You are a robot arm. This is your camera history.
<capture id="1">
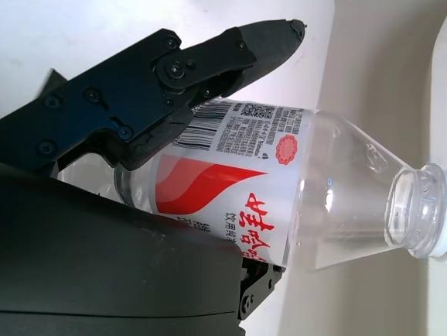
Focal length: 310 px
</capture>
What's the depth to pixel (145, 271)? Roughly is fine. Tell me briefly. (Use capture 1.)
Pixel (145, 271) lies at roughly 3 inches from the camera.
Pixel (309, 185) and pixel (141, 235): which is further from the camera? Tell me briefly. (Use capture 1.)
Given pixel (309, 185) and pixel (141, 235), the farther one from the lens is pixel (309, 185).
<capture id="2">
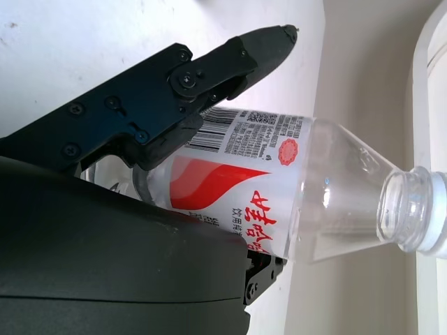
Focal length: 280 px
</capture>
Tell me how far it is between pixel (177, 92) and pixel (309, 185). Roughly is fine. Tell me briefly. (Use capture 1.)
Measured in 3D, the distance from pixel (177, 92) to pixel (309, 185) is 2 inches.
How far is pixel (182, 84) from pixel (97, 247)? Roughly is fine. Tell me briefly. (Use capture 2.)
The vector from pixel (182, 84) to pixel (97, 247) has a length of 2 inches.
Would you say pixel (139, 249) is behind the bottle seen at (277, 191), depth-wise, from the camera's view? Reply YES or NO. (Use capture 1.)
NO
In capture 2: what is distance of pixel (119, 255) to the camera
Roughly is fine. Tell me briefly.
The distance from the camera to pixel (119, 255) is 2 inches.
